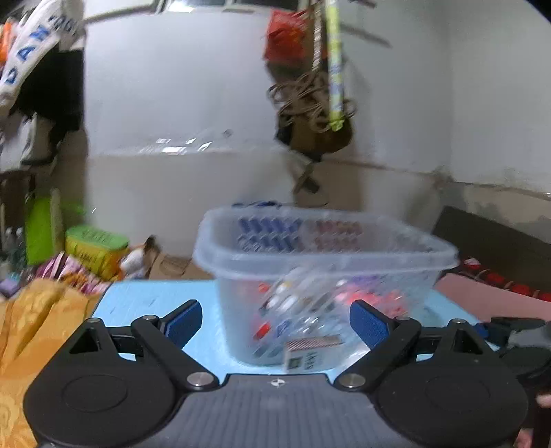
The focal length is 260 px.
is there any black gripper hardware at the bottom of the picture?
yes, black gripper parts show along the bottom edge.

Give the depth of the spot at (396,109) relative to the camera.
Its depth is about 1008 millimeters.

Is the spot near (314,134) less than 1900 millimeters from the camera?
yes

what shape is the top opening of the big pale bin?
a rectangle with rounded corners

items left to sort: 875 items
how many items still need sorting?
875 items

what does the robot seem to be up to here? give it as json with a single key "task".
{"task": "handling small items by a bin"}

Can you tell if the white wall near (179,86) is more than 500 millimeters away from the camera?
yes

